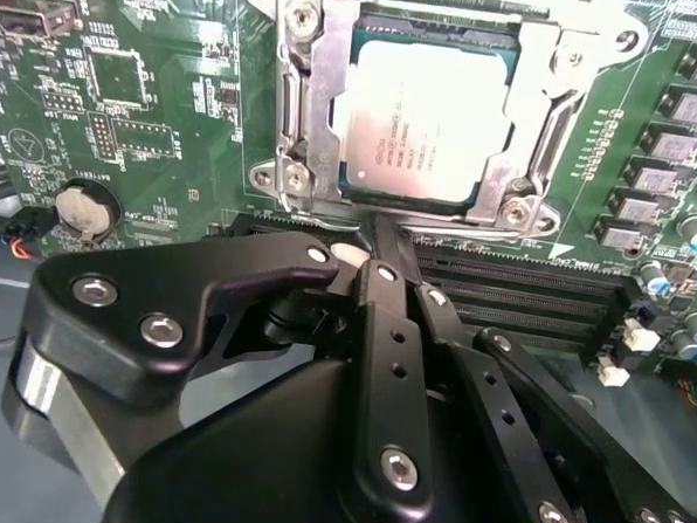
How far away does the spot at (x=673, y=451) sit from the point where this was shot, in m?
Approximately 0.166 meters.
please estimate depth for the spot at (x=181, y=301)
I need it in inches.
The camera is 3.0 inches from the spot at (x=181, y=301).
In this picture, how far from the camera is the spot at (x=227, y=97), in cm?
Depth: 14.1 centimeters.
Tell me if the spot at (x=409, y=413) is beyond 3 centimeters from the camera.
Yes.
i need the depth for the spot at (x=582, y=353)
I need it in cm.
Its depth is about 18.0 centimeters.
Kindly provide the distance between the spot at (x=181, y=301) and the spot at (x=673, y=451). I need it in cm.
approx 18.2 centimeters
